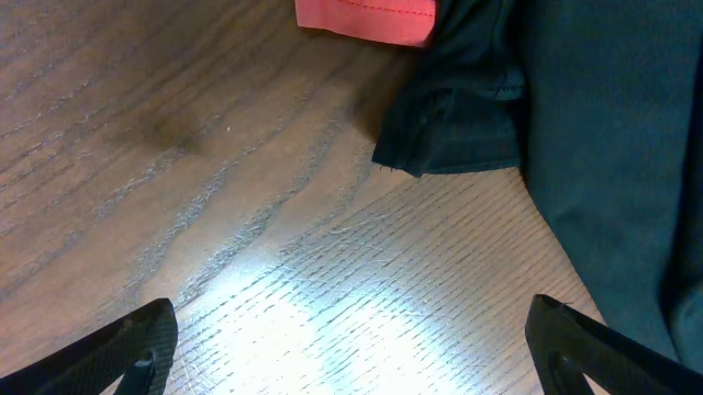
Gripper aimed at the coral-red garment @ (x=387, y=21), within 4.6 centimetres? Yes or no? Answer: No.
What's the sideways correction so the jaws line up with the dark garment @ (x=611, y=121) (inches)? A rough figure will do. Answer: It comes to 5 inches right.
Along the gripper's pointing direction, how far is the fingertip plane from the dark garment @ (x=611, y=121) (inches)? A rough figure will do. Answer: Approximately 3 inches.
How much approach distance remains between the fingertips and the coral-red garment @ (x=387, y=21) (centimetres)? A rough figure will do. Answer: Still 8 centimetres.
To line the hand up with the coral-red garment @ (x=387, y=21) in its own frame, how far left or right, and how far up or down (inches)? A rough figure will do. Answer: It's 1 inch right and 3 inches up in the gripper's frame.
